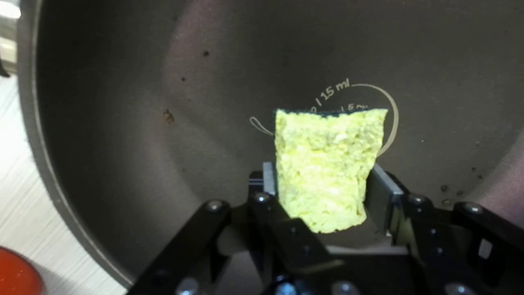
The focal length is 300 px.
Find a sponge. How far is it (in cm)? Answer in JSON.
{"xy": [327, 155], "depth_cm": 14.2}
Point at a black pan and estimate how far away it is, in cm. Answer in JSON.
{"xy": [118, 135], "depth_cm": 17.6}
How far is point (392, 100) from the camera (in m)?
0.183
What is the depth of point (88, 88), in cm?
14.4
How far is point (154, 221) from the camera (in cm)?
20.9
